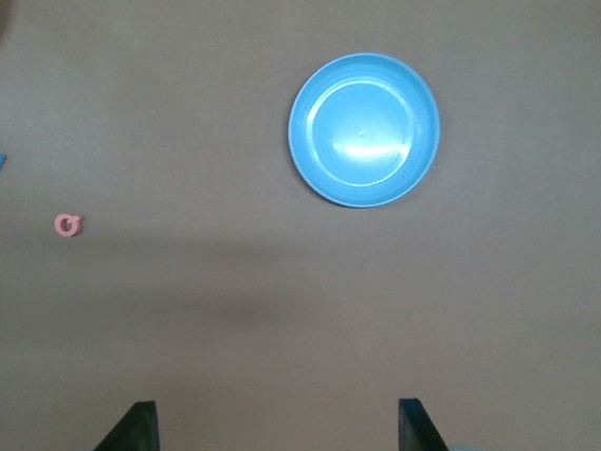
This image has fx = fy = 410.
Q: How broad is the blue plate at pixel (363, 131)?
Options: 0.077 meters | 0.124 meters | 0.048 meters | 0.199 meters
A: 0.199 meters
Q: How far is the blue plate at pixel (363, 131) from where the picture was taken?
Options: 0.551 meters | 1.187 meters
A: 0.551 meters
